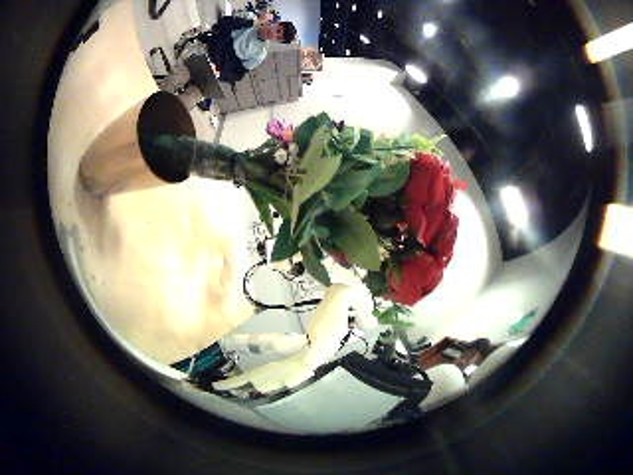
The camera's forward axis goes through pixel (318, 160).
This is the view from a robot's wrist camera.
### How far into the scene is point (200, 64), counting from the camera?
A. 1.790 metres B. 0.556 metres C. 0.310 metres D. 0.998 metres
B

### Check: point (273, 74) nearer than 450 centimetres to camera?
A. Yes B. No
A

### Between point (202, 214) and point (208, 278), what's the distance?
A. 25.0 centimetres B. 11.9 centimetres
A

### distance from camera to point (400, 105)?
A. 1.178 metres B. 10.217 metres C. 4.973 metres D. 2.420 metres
D

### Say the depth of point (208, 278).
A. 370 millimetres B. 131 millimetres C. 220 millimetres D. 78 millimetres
A

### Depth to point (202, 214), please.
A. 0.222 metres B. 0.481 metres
B

